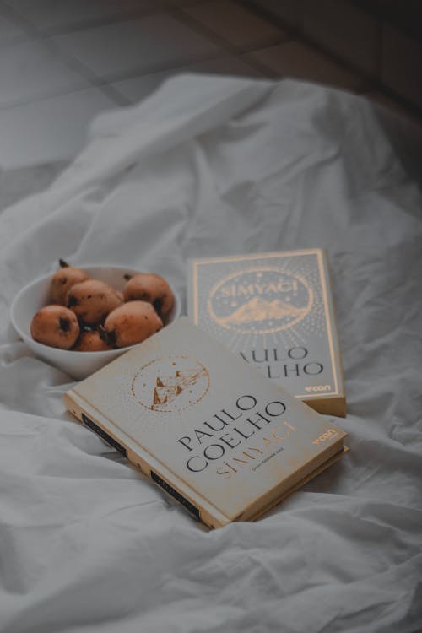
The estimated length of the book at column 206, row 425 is 197 millimetres.
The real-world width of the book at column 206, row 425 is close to 124 millimetres.
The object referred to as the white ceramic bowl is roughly 145 millimetres long.
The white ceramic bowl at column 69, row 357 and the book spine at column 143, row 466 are 134 millimetres apart.
